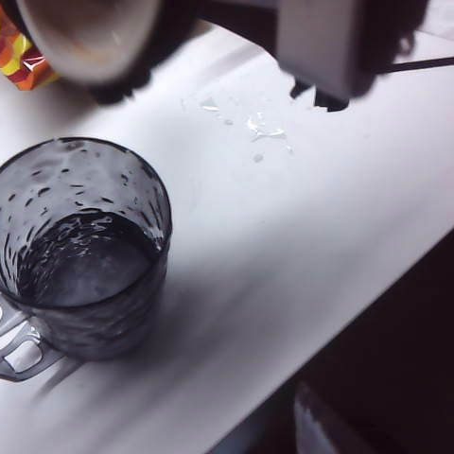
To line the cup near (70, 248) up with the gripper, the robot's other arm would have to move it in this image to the right.
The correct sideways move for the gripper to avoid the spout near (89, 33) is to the right.
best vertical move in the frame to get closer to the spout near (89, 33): up
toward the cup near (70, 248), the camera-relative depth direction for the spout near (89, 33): farther
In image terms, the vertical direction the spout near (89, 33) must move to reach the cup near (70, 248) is down.
